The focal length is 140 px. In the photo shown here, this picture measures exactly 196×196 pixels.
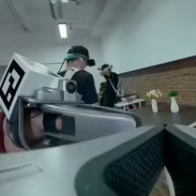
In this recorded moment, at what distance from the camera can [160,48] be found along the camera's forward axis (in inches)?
73.75

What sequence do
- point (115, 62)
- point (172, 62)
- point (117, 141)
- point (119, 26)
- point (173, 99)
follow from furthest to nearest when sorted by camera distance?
1. point (115, 62)
2. point (119, 26)
3. point (172, 62)
4. point (173, 99)
5. point (117, 141)

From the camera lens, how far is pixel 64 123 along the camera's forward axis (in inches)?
6.66

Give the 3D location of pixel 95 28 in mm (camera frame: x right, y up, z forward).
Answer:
(-220, 2219, 4526)

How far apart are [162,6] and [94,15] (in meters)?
2.495

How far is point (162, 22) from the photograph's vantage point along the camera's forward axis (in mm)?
1690

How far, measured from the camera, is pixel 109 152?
0.079m

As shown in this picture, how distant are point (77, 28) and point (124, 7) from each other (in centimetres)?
208.6

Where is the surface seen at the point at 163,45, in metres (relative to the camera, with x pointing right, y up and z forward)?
(0.902, 0.740, 1.797)

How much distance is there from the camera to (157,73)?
7.832 feet

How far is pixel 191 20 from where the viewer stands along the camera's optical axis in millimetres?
1161

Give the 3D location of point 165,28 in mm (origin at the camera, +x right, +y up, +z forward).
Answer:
(880, 953, 1656)

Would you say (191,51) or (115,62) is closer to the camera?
(191,51)

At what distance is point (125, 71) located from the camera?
11.481 feet

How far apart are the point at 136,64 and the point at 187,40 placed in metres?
1.495

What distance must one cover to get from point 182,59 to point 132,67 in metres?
1.429

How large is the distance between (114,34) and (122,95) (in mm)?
1804

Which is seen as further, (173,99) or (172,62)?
(172,62)

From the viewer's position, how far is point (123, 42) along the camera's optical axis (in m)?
3.290

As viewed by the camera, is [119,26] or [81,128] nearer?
[81,128]

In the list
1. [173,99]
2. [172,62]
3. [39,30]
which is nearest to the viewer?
[173,99]

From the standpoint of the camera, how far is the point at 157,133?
0.101 metres

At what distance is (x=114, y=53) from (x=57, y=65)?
2272 millimetres
